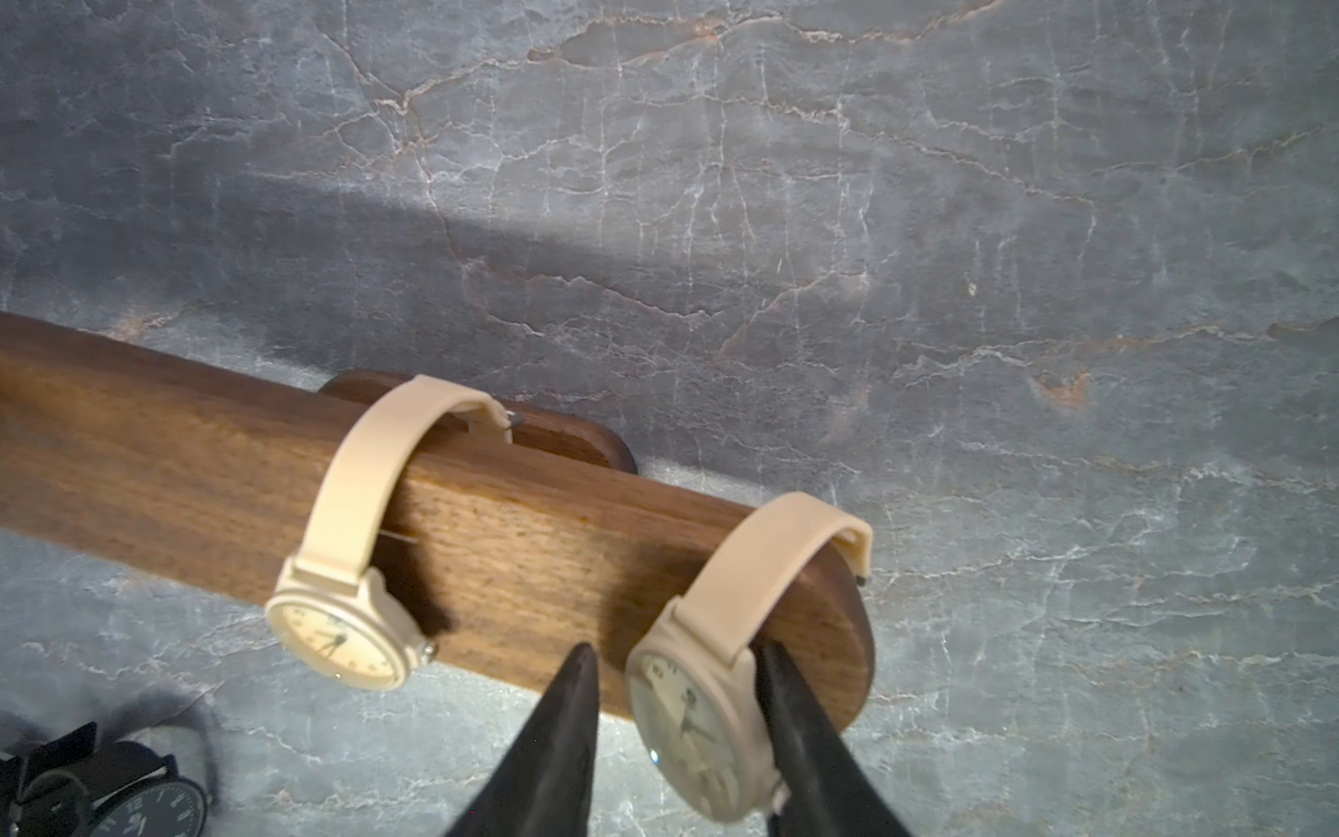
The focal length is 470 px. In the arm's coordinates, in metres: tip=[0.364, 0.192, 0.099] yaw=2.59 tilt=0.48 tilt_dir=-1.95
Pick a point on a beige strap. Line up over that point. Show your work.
Beige strap: at (722, 588)
Going straight down, the gripper lands at: (676, 674)
Offset right in the image: about 0.010 m
Offset up in the image: about 0.022 m
Image right, in the arm's axes = (cos(yaw), sin(yaw)) = (cos(2.59), sin(2.59)) = (-0.852, 0.524)
Image up, in the arm's axes = (-sin(yaw), cos(yaw)) = (-0.524, -0.852)
Move = offset right * image right + offset up * image up = 0.010 * (-0.852, 0.524) + 0.022 * (-0.524, -0.852) = (-0.020, -0.014) m
New position = tip + move = (0.364, 0.192) + (-0.020, -0.014) = (0.344, 0.178) m
Distance to move = sqrt((-0.020)^2 + (-0.014)^2) = 0.024 m
Already lined up (within 0.02 m)? 0.024 >= 0.02, so no
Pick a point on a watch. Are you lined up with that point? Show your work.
Watch: at (690, 664)
Going straight down, the gripper lands at: (676, 674)
Offset right in the image: about 0.005 m
Offset up in the image: about 0.013 m
Image right, in the arm's axes = (cos(yaw), sin(yaw)) = (cos(2.59), sin(2.59)) = (-0.852, 0.524)
Image up, in the arm's axes = (-sin(yaw), cos(yaw)) = (-0.524, -0.852)
Move = offset right * image right + offset up * image up = 0.005 * (-0.852, 0.524) + 0.013 * (-0.524, -0.852) = (-0.011, -0.008) m
New position = tip + move = (0.364, 0.192) + (-0.011, -0.008) = (0.353, 0.184) m
Distance to move = sqrt((-0.011)^2 + (-0.008)^2) = 0.014 m
Lined up (within 0.02 m)? 0.014 < 0.02, so yes
